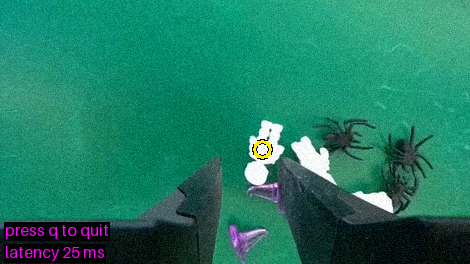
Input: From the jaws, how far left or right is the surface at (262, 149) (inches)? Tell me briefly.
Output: Maybe 0.2 inches right.
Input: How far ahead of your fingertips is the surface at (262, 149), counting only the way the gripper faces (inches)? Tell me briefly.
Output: 1.1 inches along the approach axis.
